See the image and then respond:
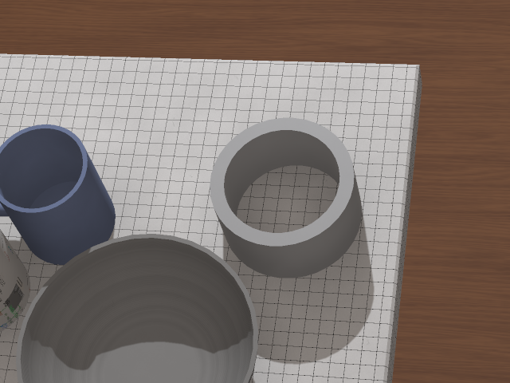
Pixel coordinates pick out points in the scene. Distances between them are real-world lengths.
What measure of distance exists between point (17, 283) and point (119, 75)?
18.6 centimetres

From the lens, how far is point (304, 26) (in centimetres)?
221.9

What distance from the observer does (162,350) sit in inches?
42.11

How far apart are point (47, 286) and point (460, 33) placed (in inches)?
47.98

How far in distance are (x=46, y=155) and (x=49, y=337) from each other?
5.03 inches

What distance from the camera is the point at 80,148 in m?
1.071

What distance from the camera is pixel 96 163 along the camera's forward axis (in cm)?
115.1

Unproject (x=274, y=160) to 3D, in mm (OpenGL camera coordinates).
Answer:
(13, 21, -1116)

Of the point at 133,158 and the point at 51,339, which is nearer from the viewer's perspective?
the point at 51,339

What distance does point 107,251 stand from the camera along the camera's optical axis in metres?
1.068

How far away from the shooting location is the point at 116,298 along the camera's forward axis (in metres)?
1.083

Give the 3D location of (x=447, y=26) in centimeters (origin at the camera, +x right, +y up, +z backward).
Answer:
(25.6, 21.9, -218.1)

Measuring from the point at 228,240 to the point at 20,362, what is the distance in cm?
15.9

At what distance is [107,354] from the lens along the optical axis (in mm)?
1075

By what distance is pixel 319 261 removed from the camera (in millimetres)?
1071

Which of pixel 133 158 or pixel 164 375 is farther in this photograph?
pixel 133 158

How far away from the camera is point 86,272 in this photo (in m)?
1.072

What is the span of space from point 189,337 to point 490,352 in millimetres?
945

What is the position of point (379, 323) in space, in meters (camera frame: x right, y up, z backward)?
(0.080, -0.085, -1.058)

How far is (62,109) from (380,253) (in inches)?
10.24
